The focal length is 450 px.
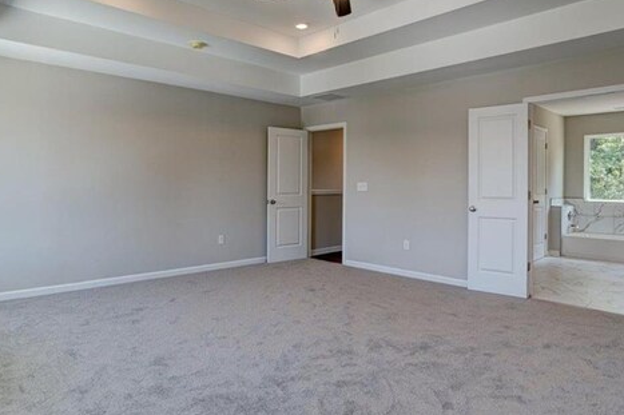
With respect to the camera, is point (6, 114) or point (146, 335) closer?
point (146, 335)

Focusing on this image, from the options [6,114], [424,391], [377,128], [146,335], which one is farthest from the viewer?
[377,128]

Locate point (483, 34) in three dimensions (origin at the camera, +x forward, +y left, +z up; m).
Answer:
(4.34, -1.65, 1.69)

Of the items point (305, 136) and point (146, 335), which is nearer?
point (146, 335)

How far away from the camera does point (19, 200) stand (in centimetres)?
434

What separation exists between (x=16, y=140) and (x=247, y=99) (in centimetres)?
301

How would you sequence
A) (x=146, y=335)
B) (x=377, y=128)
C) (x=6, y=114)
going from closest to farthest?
1. (x=146, y=335)
2. (x=6, y=114)
3. (x=377, y=128)

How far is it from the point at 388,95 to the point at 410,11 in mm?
1974

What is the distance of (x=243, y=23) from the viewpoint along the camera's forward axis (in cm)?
459

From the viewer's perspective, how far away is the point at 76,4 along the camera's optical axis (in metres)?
3.58

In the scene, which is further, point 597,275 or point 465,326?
point 597,275

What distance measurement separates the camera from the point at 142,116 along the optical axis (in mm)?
5229

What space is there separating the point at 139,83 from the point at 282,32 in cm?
183

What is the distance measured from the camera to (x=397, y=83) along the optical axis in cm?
544

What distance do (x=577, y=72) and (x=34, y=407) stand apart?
5168 mm

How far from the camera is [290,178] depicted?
22.4ft

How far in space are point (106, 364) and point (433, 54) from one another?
13.6 feet

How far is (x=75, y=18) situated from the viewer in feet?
12.7

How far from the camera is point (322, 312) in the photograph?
4170 millimetres

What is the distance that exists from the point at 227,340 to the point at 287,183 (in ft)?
12.1

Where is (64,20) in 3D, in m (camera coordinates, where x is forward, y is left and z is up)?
(3.89, 2.29, 1.73)

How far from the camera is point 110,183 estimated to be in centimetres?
499

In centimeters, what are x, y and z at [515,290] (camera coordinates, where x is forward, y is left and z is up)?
(492, -213, -86)
